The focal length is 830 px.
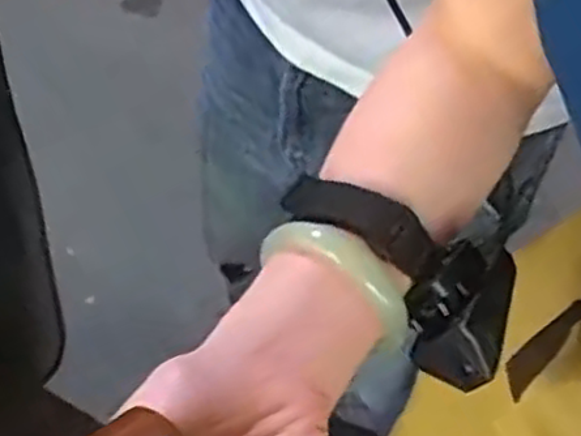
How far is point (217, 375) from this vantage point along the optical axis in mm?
314

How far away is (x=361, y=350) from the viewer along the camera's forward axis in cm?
35.5

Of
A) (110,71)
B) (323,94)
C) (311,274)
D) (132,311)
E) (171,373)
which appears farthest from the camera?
(110,71)

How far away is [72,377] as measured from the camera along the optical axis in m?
1.431

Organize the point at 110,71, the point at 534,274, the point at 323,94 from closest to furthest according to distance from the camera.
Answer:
the point at 534,274 < the point at 323,94 < the point at 110,71

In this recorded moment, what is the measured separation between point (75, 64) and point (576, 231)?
1932mm

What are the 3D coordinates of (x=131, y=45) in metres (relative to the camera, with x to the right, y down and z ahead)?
(-0.456, -0.491, 2.392)

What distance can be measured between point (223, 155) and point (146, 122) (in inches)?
63.64

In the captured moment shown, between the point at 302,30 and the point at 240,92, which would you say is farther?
the point at 240,92

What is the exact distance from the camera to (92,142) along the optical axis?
234.9cm

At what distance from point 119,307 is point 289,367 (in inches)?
50.99

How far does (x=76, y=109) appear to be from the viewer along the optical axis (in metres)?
2.330

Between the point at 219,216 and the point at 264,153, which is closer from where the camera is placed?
the point at 264,153

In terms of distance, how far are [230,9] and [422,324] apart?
47.4 centimetres

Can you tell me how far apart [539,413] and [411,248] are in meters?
0.216

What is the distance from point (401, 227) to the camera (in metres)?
0.375

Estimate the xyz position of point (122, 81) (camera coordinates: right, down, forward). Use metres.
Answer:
(-0.482, -0.389, 2.387)

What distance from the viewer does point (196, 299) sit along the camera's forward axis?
5.222ft

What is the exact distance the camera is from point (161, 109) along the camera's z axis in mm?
2461

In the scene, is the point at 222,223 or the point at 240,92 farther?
the point at 222,223

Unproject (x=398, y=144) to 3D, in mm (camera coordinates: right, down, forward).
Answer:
(48, -33, 390)

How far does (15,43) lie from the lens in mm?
2181

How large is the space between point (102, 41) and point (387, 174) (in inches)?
82.08
